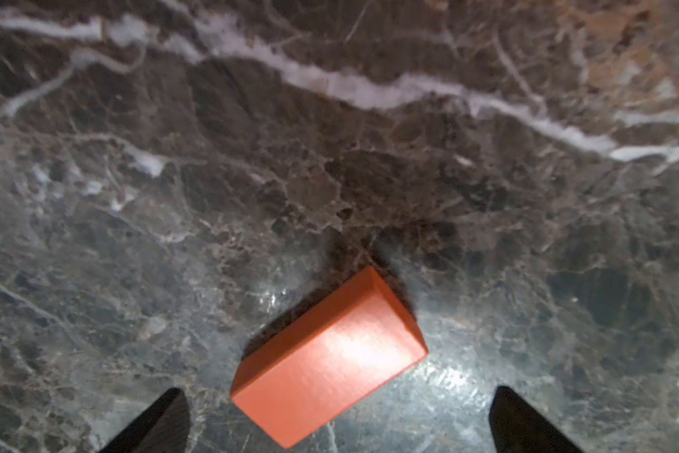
**left/right + up/down from the gripper axis to the orange block seen at (354,341)
Measure in centimeters.**
right by 0.6 cm, up by 1.2 cm

**How much more forward travel do the fingers need to be level with the orange block seen at (354,341) (centimeters)?**
1.1 cm

